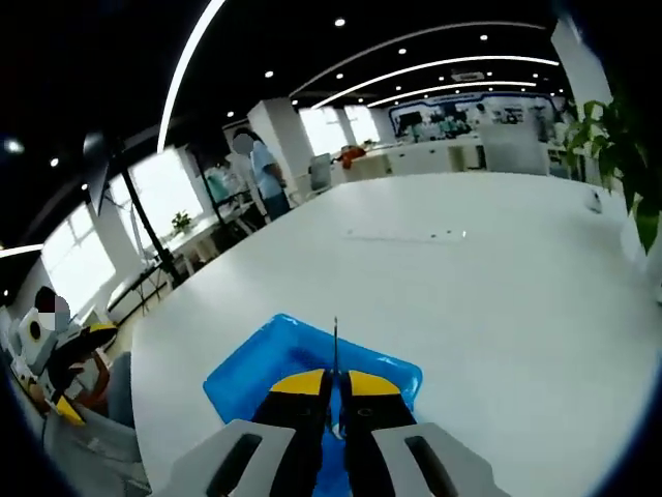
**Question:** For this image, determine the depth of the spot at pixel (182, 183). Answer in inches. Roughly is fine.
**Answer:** 132 inches.

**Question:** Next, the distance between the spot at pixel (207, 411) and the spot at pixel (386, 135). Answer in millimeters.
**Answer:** 7016 millimeters.

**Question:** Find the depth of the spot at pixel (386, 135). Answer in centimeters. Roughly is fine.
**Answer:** 562 centimeters.

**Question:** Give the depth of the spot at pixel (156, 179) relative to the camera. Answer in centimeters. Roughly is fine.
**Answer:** 293 centimeters.

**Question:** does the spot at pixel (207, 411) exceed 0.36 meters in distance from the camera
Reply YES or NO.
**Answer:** NO.

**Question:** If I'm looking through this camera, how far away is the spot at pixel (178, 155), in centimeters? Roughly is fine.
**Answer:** 315 centimeters.

